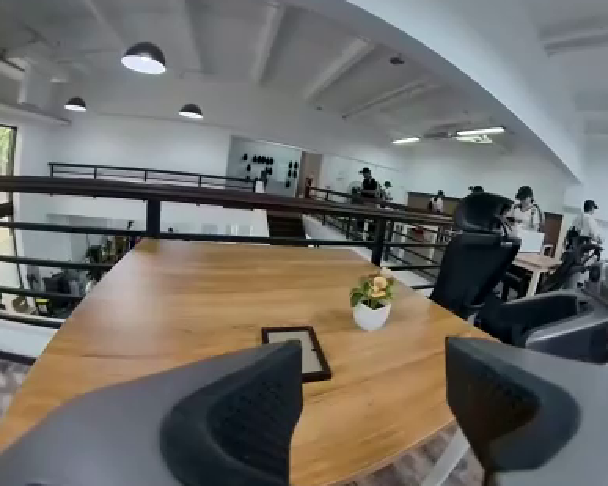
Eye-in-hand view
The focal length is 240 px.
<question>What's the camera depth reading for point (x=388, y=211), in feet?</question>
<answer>4.7 feet</answer>
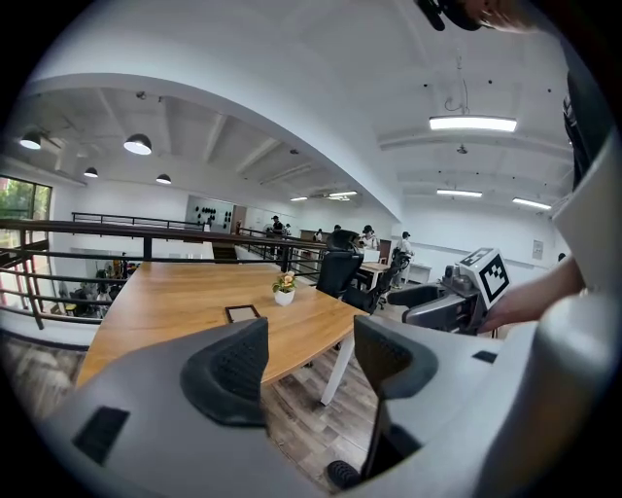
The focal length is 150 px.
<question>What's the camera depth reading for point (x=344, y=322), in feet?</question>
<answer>1.9 feet</answer>
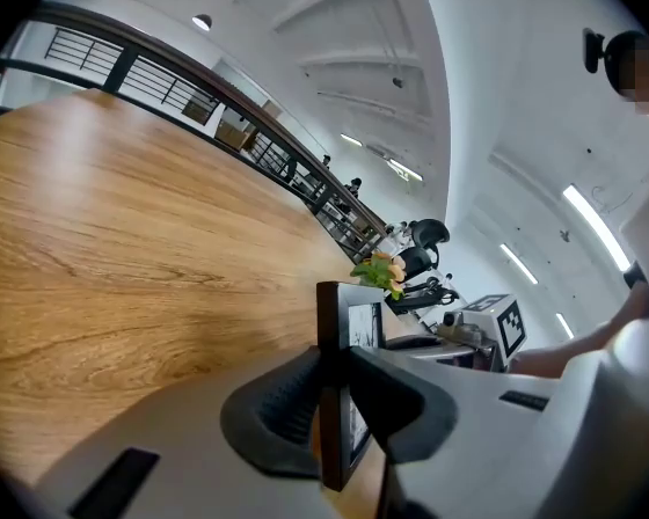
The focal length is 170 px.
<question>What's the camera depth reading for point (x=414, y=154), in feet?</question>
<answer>12.9 feet</answer>
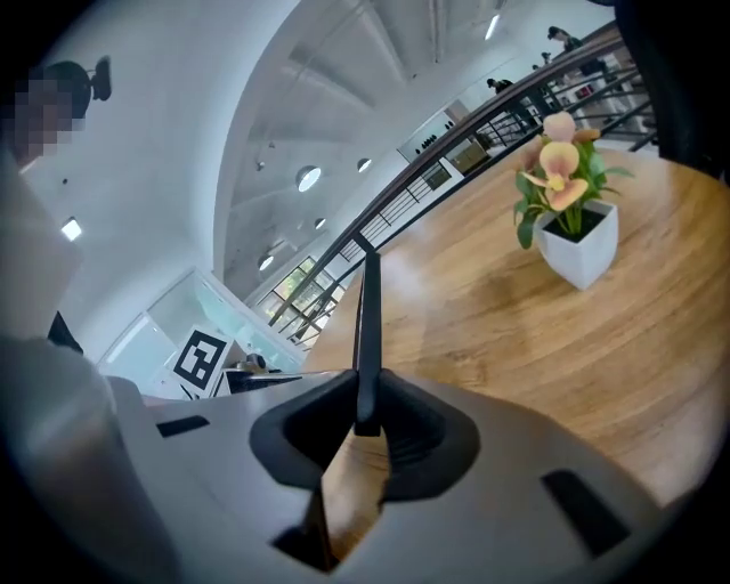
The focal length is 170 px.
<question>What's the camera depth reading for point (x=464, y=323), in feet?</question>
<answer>0.7 feet</answer>
